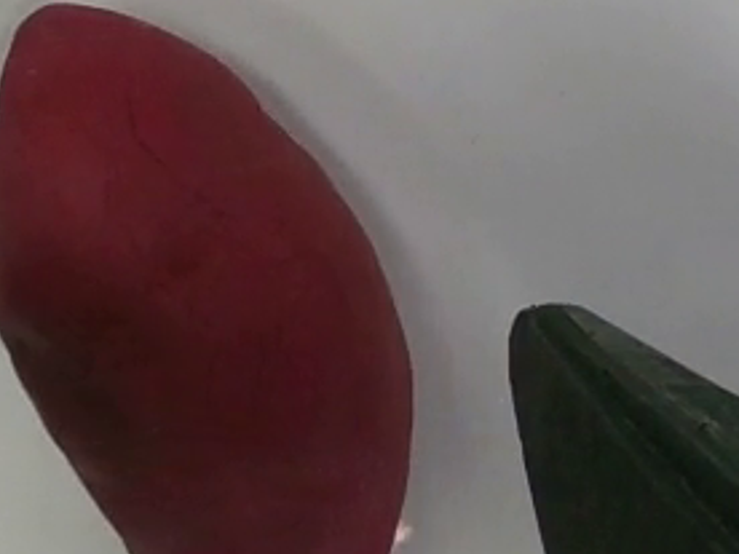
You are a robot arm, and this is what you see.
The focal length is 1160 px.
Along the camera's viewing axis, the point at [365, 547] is 19 centimeters out.
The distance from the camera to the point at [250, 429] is 16 centimeters.
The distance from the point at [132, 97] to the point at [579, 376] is 7 centimeters.
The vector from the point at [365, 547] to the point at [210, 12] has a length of 9 centimeters.
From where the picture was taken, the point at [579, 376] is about 12 centimeters away.
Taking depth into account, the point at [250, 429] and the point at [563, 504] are 5 centimeters apart.
